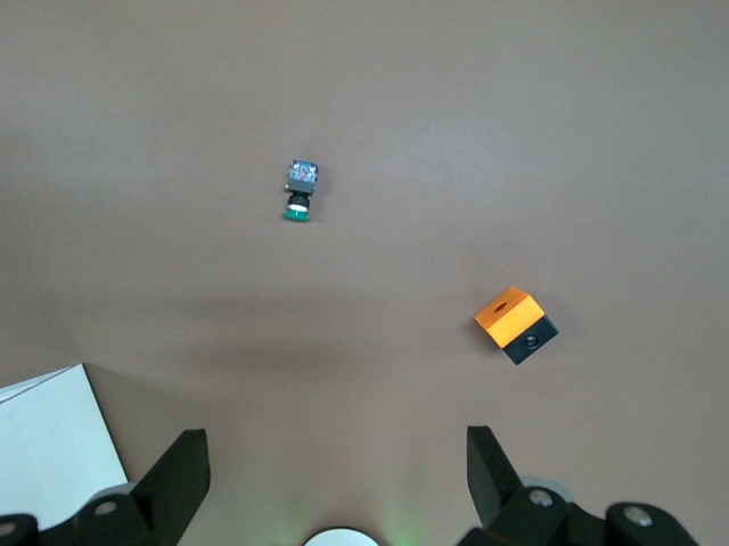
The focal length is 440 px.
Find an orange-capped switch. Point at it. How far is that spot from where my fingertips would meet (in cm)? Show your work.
Where the fingertips would meet: at (338, 435), depth ≈ 16.4 cm
Orange-capped switch: at (515, 321), depth ≈ 57.1 cm
Ahead = object depth - fingertip depth = 57.1 - 16.4 = 40.7 cm
Right of the fingertips ≈ 20.3 cm
Down from the fingertips ≈ 0.1 cm
Distance = √(ahead² + right² + down²) = √(40.7² + 20.3² + 0.1²) = 45.5 cm
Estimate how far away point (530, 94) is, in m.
0.603
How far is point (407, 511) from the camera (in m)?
0.690
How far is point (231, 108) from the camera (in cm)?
60.9
